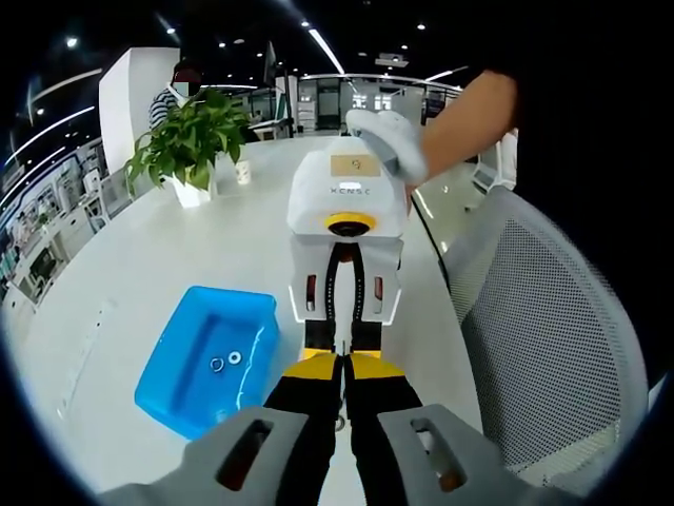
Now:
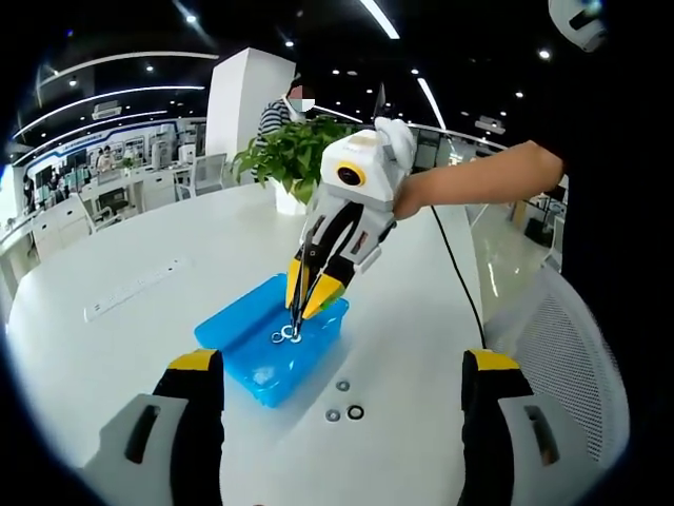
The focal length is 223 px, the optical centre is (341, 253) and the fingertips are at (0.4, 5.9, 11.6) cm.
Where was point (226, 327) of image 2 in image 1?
[164, 374]
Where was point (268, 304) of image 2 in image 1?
[195, 326]
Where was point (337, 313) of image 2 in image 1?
[266, 314]
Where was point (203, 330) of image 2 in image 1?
[143, 390]
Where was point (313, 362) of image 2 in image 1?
[260, 383]
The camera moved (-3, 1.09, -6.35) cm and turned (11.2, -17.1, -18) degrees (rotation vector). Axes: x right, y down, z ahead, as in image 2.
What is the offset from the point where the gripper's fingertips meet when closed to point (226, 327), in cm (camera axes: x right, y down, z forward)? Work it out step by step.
Match in image 1: (164, 374)
Lens distortion: too large to triangulate
Estimated depth ≈ 24.5 cm
Right of the camera ≈ -14.5 cm
Down from the camera ≈ 9.3 cm
Offset = (right, down, depth) - fingertips = (-14.5, 9.3, 24.5) - (0.4, 5.9, 11.6) = (-14.9, 3.4, 12.9) cm
Would closing now pinch that exact spot? no
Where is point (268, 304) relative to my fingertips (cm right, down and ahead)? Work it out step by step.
Match in image 1: (195, 326)
Lens distortion: large, but it has little effect on this depth
Without the rotation = (195, 326) rotated by (-11.2, 17.1, 18) degrees = (251, 326)
Shift in y = 326 - 304 = 22 px
Pixels from centre = 326 - 253 = 73 px
Depth = (focal length * move down - pixels from centre * move ahead) / shift = (223 * 1.09 - 73 * (-6.35)) / 22 = (243.07 - (-463.55)) / 22 = 706.62 / 22 = 32.1 cm
Right of the camera ≈ -11.2 cm
Down from the camera ≈ 7.7 cm
Offset = (right, down, depth) - fingertips = (-11.2, 7.7, 32.1) - (0.4, 5.9, 11.6) = (-11.6, 1.8, 20.5) cm
Would closing now pinch that exact spot? no
